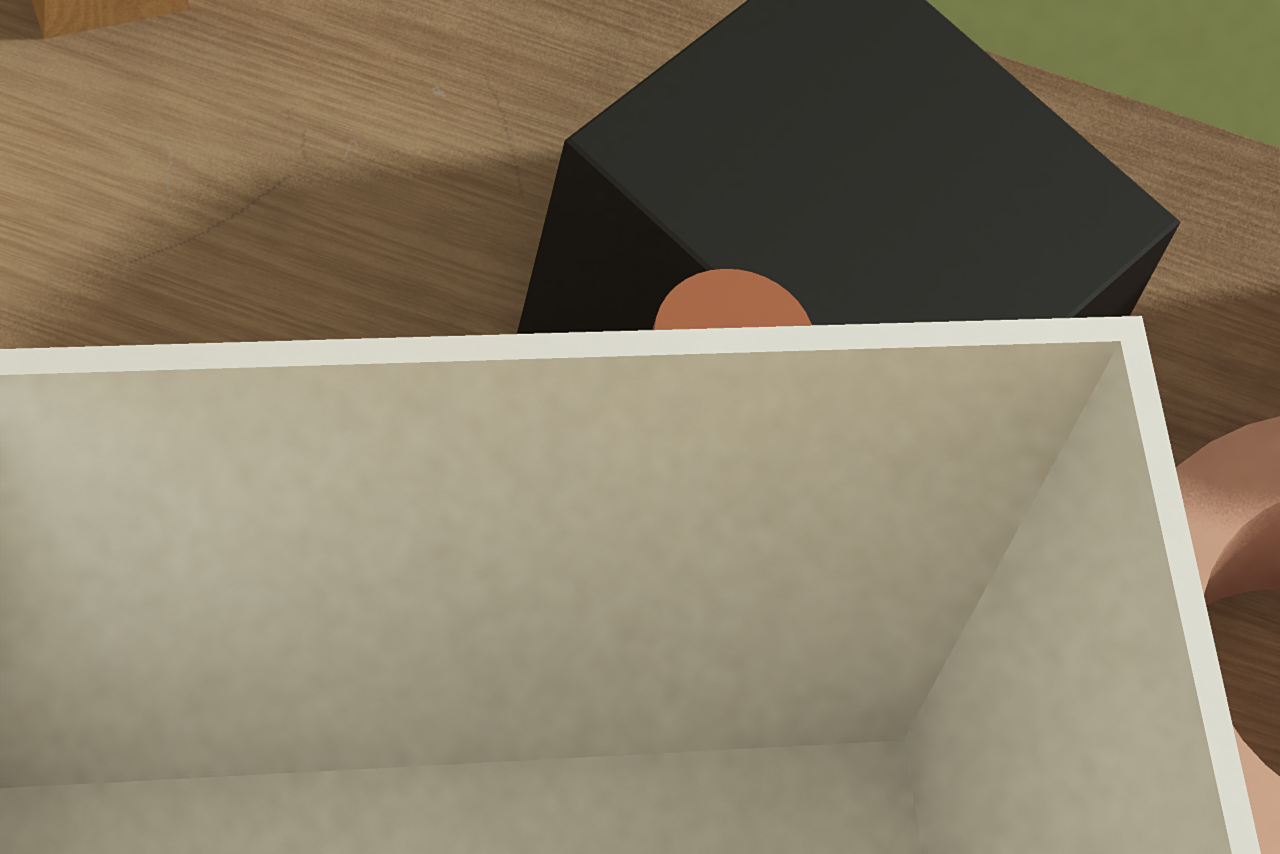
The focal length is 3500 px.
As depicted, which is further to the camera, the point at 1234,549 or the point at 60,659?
the point at 1234,549

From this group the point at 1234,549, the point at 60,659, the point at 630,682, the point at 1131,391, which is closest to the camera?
the point at 1131,391

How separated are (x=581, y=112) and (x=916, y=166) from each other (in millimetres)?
119

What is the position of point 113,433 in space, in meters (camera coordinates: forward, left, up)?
(0.577, 0.087, -0.001)

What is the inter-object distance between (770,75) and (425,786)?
16.1 centimetres

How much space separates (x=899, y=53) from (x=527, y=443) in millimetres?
165

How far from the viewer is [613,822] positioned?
717mm

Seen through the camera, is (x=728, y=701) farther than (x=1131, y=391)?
Yes

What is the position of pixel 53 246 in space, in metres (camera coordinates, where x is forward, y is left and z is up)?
(0.766, 0.128, 0.040)

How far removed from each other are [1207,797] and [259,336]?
0.916 ft

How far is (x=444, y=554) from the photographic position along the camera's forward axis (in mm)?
632

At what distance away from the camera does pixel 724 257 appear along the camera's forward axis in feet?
2.271

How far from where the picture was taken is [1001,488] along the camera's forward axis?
0.637 meters

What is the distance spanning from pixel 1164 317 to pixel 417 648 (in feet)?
0.731

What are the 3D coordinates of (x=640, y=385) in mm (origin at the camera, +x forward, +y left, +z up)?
(585, 0, 7)

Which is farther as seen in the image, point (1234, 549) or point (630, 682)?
point (1234, 549)

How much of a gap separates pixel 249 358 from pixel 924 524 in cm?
14.4

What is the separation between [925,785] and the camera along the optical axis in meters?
0.721

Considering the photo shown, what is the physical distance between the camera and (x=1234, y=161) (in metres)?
0.827

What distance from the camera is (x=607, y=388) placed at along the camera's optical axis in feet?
1.919

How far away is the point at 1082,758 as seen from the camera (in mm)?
620

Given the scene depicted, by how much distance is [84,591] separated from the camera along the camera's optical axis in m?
0.627

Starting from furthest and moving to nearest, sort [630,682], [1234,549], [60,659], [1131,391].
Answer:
[1234,549] → [630,682] → [60,659] → [1131,391]
